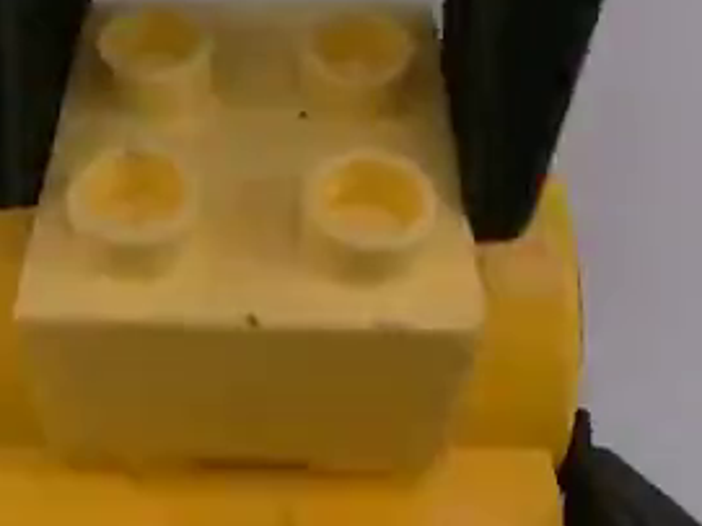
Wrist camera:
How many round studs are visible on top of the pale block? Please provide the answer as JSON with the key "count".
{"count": 4}
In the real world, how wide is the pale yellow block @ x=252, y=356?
Approx. 3.1 centimetres
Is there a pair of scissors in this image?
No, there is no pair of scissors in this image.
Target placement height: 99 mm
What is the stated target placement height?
The stated target placement height is 99 mm.
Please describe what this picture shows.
The picture shows a close-up of a pale yellow toy brick between two black gripper fingers, with a brighter yellow-orange object beneath it and a plain greyish surface in the background.
